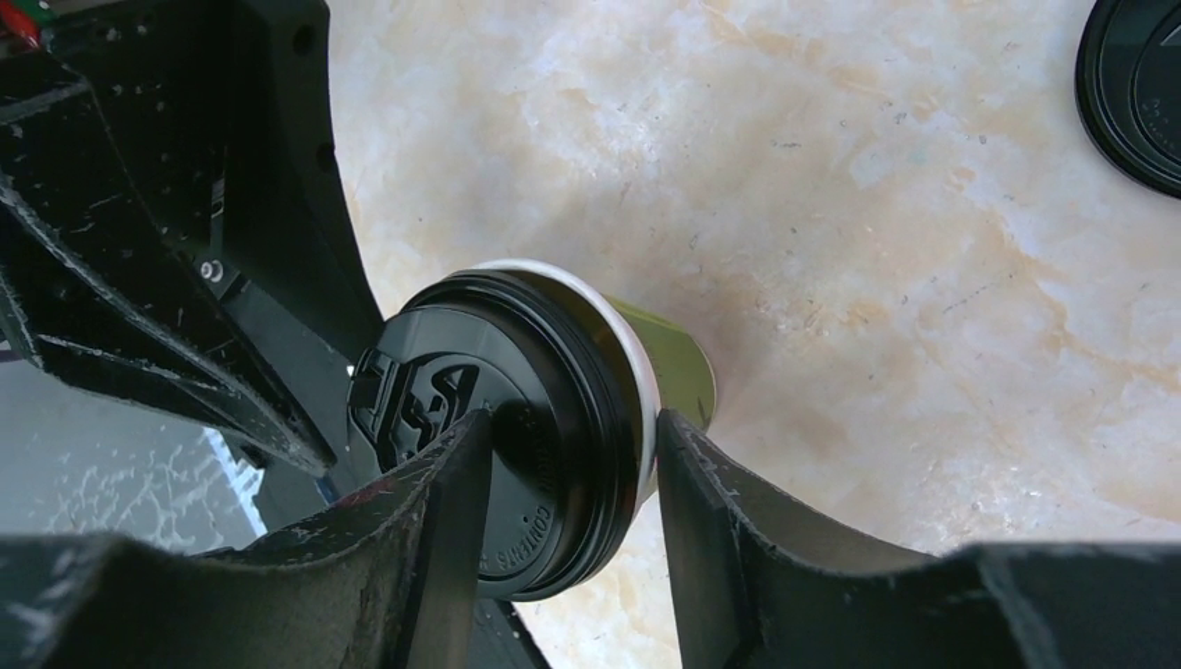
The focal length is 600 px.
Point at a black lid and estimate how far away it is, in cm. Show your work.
Location: (485, 347)
Opposite edges: (408, 303), (606, 559)
Size in the image = √((606 - 408)² + (559 - 303)²) = 324 px
Physical size ≈ 8.3 cm
Distance = focal length × physical size / size in the image = 600 × 8.3 / 324 = 15.4 cm
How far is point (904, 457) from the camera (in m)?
0.221
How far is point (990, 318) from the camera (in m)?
0.209
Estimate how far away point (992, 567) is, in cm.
3.3
